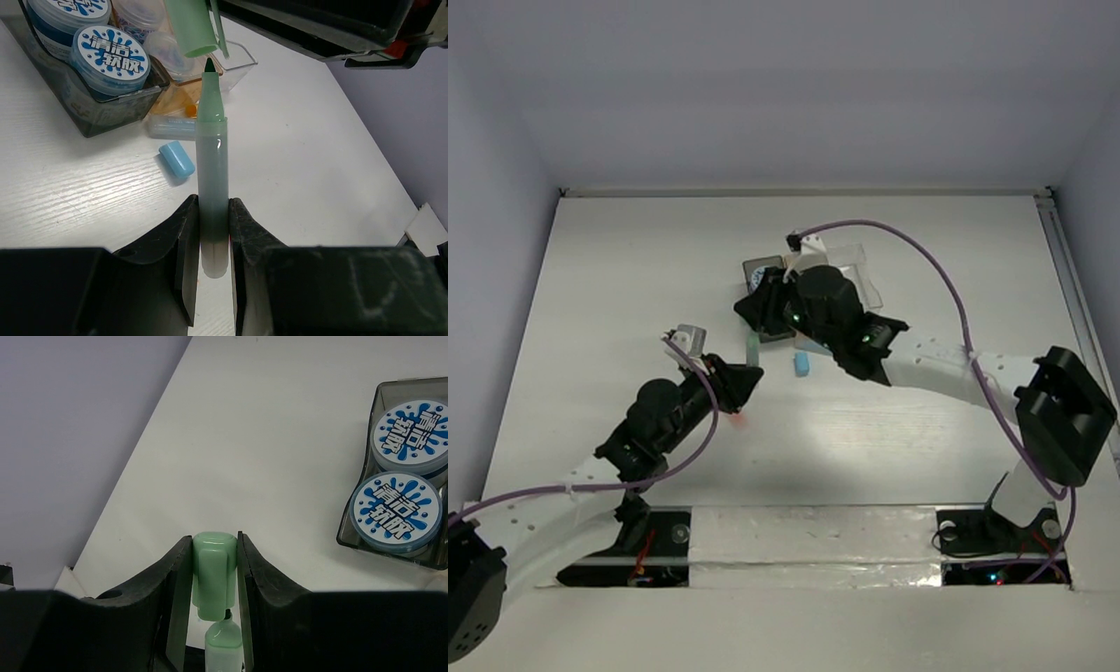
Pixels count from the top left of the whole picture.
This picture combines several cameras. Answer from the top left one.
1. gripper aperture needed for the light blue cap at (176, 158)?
0.9 inches
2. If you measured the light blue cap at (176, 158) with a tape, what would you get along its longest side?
1.7 inches
